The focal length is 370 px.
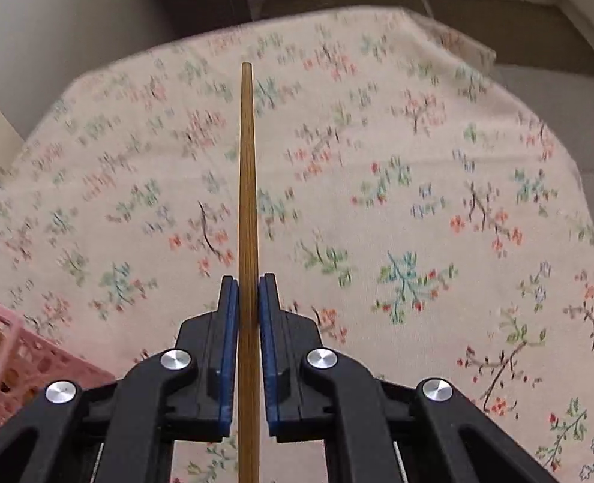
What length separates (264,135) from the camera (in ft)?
1.01

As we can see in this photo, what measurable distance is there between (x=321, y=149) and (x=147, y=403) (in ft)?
0.83

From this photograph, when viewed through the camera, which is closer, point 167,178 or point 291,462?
point 291,462

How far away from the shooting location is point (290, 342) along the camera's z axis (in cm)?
9.1

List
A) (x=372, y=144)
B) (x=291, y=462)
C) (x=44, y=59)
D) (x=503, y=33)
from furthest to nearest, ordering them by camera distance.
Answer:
1. (x=503, y=33)
2. (x=44, y=59)
3. (x=372, y=144)
4. (x=291, y=462)

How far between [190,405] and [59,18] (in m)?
0.78

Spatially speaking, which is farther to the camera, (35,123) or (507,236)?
(35,123)

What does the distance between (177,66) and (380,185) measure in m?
0.28

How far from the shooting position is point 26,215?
0.31 m

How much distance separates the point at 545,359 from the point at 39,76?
790 millimetres

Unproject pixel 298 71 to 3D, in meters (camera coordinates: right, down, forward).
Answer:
(0.005, -0.166, 0.338)

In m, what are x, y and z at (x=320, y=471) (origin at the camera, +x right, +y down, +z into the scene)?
(0.017, 0.127, 0.175)

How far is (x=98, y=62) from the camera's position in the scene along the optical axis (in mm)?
658

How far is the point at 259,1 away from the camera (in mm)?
982

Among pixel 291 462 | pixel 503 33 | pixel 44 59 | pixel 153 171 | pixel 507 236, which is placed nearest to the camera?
pixel 291 462

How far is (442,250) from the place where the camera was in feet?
0.76

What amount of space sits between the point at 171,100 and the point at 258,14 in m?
0.78

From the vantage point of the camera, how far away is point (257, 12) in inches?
37.49

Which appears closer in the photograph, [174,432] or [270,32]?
[174,432]

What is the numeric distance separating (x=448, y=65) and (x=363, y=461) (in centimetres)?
35.4

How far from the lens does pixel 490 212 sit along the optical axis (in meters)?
0.24

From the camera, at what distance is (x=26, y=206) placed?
12.51 inches

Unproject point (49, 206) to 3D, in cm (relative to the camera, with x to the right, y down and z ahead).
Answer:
(-24.6, -3.0, 31.0)
